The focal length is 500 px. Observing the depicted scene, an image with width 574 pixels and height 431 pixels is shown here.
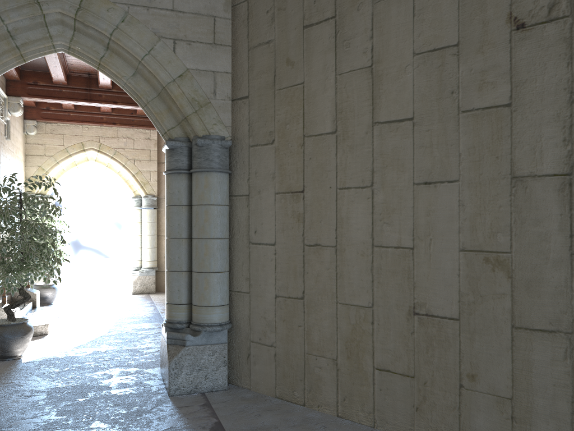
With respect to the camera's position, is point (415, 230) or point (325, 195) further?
point (325, 195)

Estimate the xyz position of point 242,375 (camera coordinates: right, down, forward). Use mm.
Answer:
(-311, 968, 3510)

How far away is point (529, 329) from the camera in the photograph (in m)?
2.24

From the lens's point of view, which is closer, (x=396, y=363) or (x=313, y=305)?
(x=396, y=363)

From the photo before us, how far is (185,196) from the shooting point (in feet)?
11.5

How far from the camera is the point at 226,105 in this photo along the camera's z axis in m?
3.46

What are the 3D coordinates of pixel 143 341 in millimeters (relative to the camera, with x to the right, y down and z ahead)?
(-1450, 1036, 5008)

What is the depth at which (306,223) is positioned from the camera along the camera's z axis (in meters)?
3.11

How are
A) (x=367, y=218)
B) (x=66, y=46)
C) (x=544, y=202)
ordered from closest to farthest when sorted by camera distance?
1. (x=544, y=202)
2. (x=367, y=218)
3. (x=66, y=46)

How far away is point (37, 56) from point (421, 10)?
8.00ft

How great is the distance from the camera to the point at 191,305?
3.53 meters

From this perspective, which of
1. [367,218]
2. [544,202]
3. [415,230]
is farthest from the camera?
[367,218]

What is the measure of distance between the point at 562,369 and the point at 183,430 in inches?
76.2

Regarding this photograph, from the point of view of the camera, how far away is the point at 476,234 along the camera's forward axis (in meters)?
2.40

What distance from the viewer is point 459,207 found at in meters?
2.45

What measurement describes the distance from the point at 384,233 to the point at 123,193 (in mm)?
8802

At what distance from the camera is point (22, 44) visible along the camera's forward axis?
317cm

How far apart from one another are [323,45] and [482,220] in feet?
4.72

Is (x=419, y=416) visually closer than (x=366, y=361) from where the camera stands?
Yes

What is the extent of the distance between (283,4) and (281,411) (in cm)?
259

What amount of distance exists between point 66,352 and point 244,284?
2.15 meters

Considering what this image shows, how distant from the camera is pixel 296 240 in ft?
10.4

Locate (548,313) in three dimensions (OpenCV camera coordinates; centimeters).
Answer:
(115, 33, 219)
